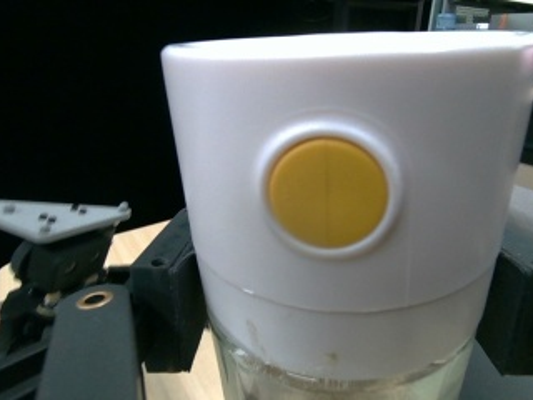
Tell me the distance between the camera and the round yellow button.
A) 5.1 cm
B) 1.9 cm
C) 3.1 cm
A
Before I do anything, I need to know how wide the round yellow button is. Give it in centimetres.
1.7 cm.
